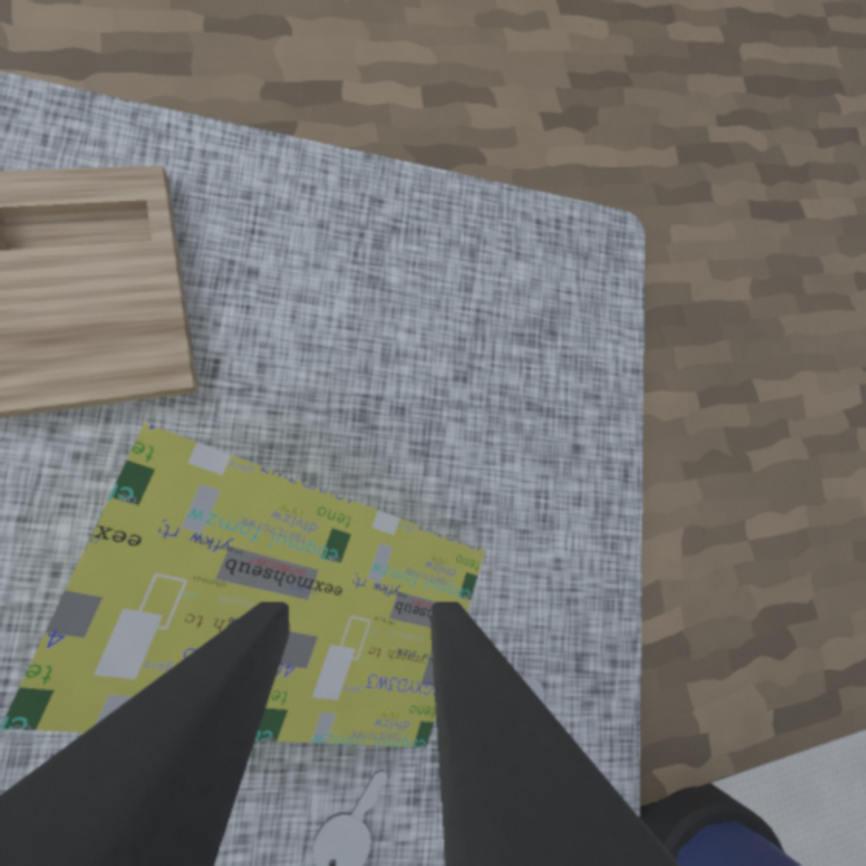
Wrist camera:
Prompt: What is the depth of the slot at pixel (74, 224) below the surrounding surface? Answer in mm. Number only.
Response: 9

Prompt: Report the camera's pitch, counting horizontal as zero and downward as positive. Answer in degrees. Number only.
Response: 75

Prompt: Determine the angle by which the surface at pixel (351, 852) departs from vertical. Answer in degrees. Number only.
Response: 90

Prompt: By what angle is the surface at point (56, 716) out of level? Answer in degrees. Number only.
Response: 27

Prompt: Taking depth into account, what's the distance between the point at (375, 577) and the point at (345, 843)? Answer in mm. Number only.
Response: 135

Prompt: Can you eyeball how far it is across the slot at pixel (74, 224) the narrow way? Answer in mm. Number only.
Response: 24

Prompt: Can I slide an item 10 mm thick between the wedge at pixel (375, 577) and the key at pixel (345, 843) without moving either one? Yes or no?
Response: Yes.

